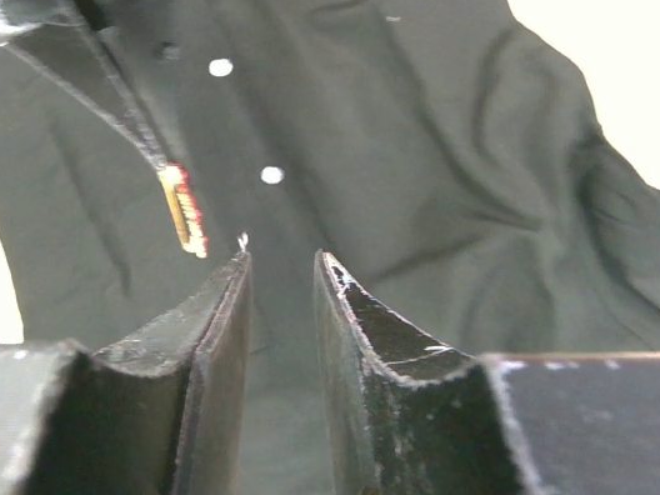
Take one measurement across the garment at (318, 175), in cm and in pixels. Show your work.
Real span ≈ 41.8 cm
Edges: (19, 302), (574, 67)
Span in the image = √((574 - 19)² + (302 - 67)²) = 603 px
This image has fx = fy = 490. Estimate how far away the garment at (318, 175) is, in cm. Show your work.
Distance from the camera = focal length · real span / span in the image = 490 · 41.8 / 603 = 34.0 cm
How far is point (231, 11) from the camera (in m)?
0.36
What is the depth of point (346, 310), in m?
0.10
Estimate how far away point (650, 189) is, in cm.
29.2
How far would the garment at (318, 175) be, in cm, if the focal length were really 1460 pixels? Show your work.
Distance from the camera = focal length · real span / span in the image = 1460 · 41.8 / 603 = 101.2 cm
